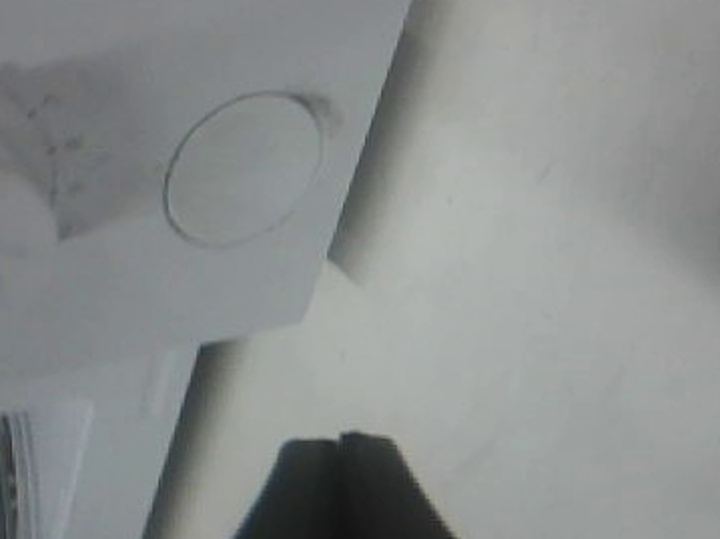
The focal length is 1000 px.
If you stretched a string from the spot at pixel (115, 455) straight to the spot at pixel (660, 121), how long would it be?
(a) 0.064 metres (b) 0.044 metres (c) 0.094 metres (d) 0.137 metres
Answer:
d
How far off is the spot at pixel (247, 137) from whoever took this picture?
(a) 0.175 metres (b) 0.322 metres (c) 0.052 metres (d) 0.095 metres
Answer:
a
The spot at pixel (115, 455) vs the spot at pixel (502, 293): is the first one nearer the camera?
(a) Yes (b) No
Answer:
b
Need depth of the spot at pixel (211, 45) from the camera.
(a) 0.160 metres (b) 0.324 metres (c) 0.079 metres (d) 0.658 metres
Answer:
a
